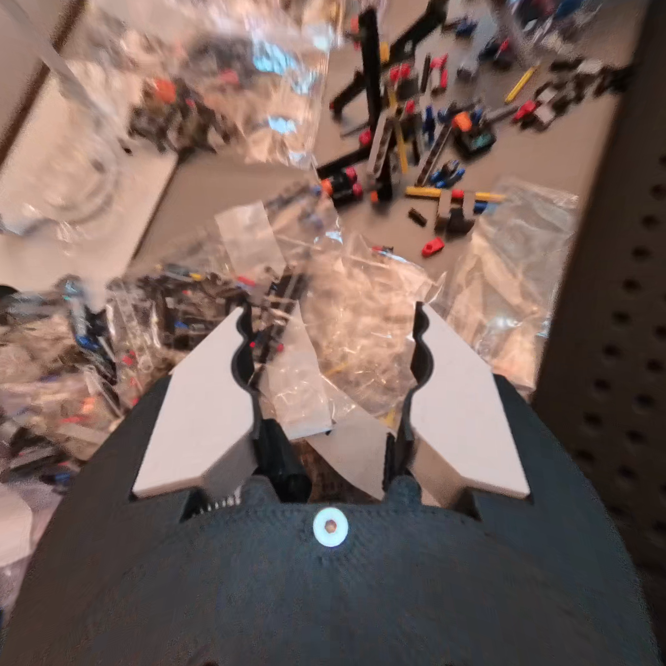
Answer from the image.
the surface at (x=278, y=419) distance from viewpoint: 19 centimetres
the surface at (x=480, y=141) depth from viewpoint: 21 centimetres
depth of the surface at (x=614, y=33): 21 centimetres
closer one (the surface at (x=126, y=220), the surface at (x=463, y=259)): The surface at (x=463, y=259)
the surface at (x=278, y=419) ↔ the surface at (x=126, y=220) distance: 22 centimetres
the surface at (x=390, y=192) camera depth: 20 centimetres
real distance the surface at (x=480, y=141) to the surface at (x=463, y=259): 9 centimetres
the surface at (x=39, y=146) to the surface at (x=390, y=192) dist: 33 centimetres
